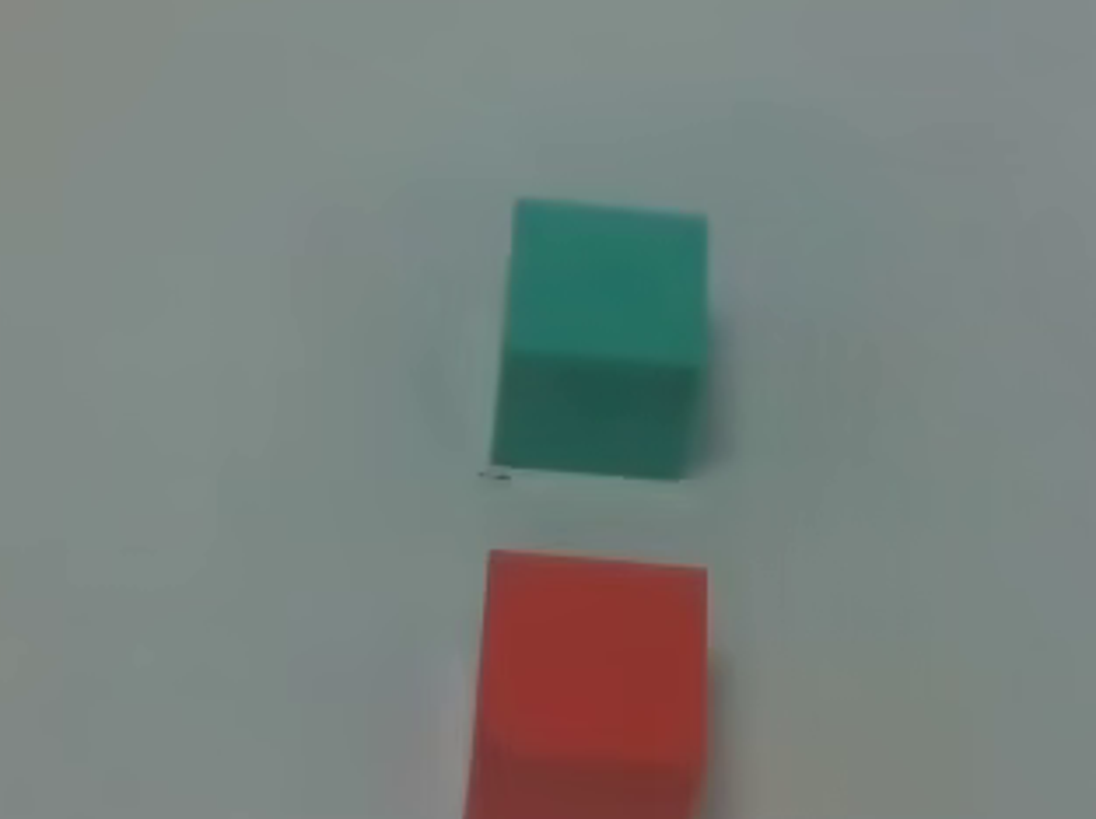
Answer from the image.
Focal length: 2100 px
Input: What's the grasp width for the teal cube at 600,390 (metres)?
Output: around 0.039 metres
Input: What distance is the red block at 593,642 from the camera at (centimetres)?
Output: around 37.3 centimetres
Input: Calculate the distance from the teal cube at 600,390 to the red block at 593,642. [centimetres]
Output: around 6.6 centimetres
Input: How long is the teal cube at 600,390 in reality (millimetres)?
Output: around 55 millimetres
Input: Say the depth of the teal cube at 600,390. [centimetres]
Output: around 42.0 centimetres
